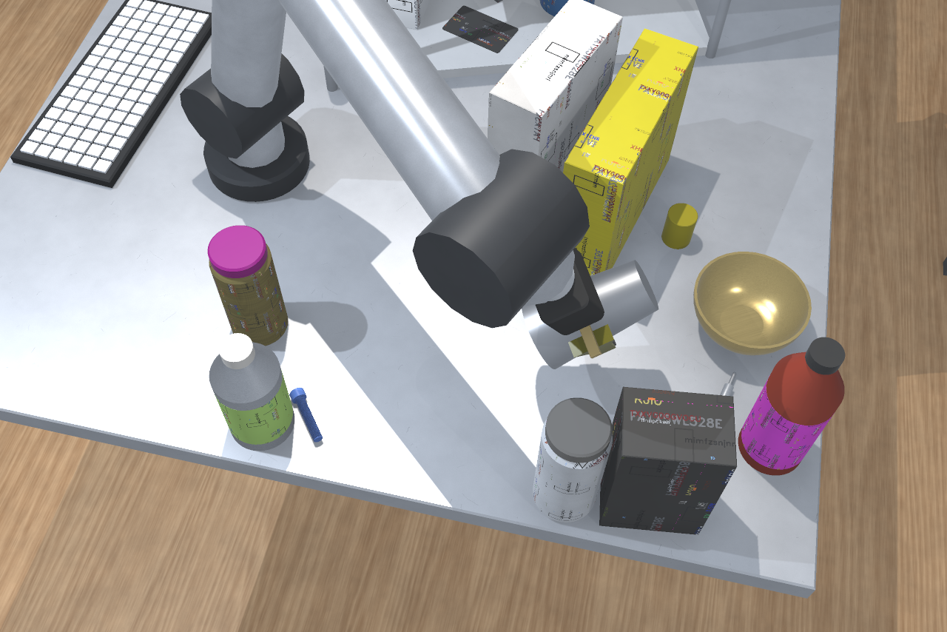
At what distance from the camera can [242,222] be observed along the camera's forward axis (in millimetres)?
1157

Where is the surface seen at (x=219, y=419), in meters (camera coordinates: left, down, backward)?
(0.257, 0.105, -1.021)

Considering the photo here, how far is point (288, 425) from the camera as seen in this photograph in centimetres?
100.1

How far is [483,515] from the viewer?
3.185 ft

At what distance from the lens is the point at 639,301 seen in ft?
3.049

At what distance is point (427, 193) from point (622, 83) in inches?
14.71

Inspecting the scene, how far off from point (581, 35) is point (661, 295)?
29.5cm

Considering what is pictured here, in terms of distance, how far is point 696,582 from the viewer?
1.864 metres

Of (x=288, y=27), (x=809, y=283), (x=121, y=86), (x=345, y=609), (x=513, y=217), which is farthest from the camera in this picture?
(x=345, y=609)

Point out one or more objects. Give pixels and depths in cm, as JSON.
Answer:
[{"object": "card", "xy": [480, 29], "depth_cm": 131.4}, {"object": "bolt", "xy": [305, 412], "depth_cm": 101.3}]

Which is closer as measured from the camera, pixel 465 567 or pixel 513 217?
pixel 513 217

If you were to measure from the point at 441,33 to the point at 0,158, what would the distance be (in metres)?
1.532

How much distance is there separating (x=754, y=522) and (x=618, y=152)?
0.381 m

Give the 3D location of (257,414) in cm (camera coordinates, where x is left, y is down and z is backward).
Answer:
(20.2, 9.1, -93.9)

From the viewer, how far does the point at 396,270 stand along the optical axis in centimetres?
112.4

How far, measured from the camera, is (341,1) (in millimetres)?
772

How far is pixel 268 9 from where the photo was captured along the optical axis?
0.929 m

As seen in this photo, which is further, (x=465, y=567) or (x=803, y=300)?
(x=465, y=567)
